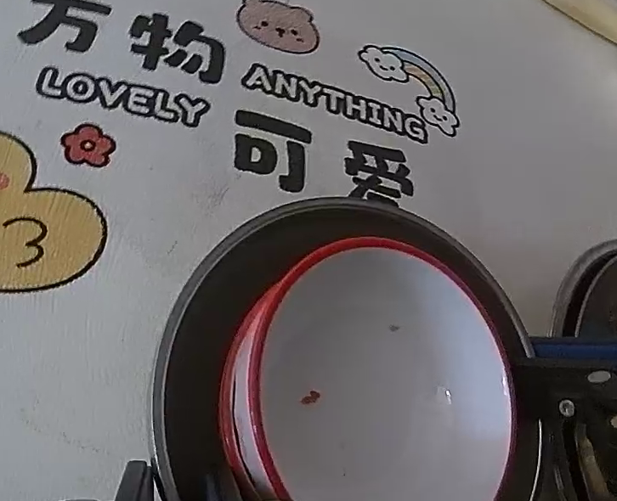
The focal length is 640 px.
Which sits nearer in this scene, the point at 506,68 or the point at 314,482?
the point at 314,482

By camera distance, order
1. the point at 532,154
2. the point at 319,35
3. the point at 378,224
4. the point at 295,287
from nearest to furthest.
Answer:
the point at 295,287, the point at 378,224, the point at 319,35, the point at 532,154

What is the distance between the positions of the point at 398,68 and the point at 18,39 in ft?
0.58

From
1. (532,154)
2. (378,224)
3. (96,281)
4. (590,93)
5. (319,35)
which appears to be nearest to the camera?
(378,224)

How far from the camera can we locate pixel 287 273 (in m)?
0.15

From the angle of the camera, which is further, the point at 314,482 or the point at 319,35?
the point at 319,35

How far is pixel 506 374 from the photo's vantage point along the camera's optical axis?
0.18m

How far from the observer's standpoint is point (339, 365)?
17.0 cm

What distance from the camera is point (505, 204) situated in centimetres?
29.9

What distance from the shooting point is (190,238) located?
22.3 cm

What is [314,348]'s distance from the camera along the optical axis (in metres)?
0.17

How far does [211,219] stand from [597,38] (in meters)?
0.34

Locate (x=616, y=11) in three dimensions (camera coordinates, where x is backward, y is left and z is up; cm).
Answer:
(-39.8, -22.8, 17.4)

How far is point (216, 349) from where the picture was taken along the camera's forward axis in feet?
0.49

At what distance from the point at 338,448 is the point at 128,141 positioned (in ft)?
0.44

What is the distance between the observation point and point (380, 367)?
173 mm

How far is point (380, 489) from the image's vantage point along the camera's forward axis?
0.553 feet

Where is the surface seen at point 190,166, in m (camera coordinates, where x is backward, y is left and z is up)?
(-0.235, 0.043, 0.032)

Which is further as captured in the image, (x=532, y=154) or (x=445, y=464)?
(x=532, y=154)

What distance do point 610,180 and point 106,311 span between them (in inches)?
11.70

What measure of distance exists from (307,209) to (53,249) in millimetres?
88

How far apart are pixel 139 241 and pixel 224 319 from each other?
0.244 feet

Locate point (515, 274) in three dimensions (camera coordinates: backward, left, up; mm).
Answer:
(-284, -96, -9)
